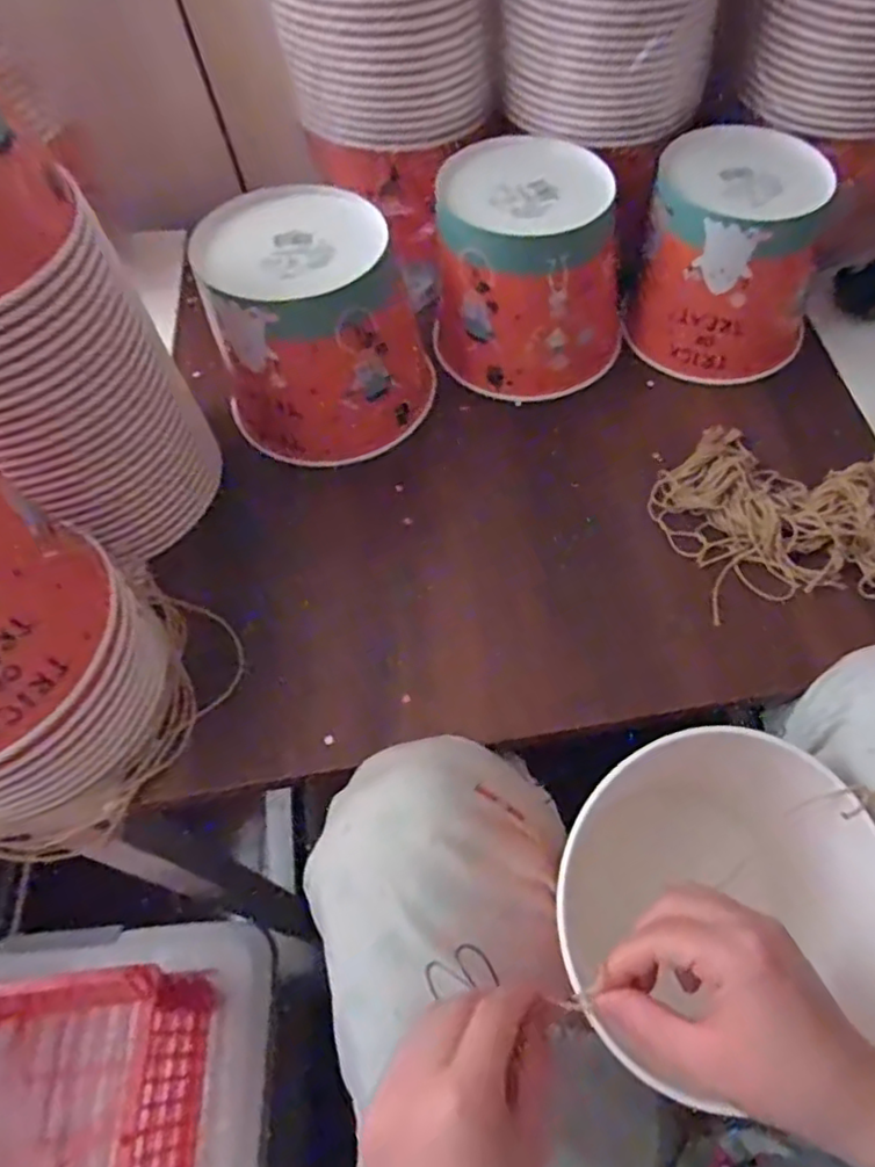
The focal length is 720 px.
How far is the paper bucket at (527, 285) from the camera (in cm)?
57.6
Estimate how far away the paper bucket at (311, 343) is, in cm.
53.1
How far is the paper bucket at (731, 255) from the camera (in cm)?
58.5
